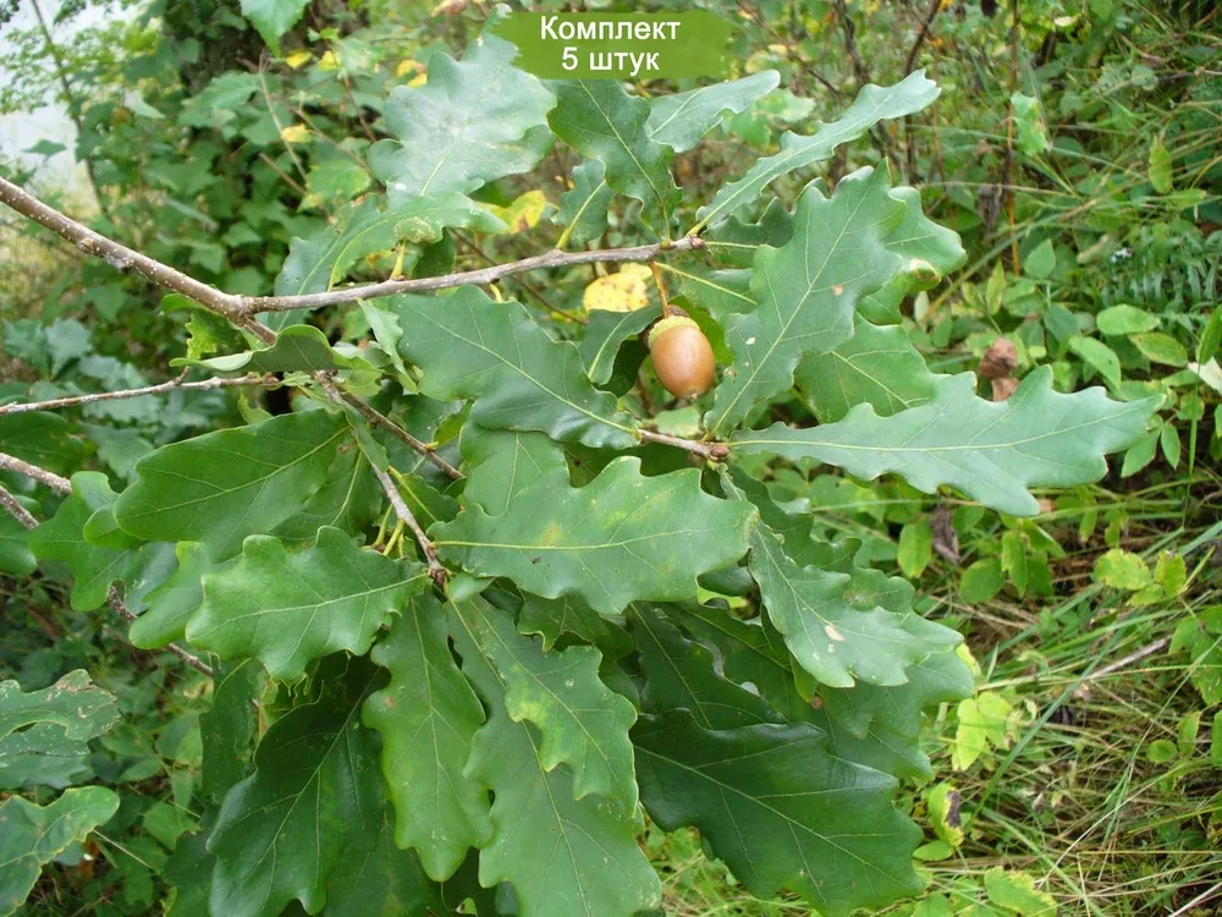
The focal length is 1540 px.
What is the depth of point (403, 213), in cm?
46.4
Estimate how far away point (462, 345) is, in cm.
42.7
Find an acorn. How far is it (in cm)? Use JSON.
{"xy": [681, 356], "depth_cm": 46.6}
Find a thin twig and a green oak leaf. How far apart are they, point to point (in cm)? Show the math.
Thin twig: at (469, 276), depth ≈ 46.1 cm
Green oak leaf: at (973, 440), depth ≈ 41.2 cm
Difference in the image plane ≈ 14.8 cm
Depth difference = 46.1 − 41.2 = 4.9 cm
Distance = √(difference in the image plane² + depth difference²) = √(14.8² + 4.9²) = 15.6 cm
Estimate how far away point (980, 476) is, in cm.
40.8
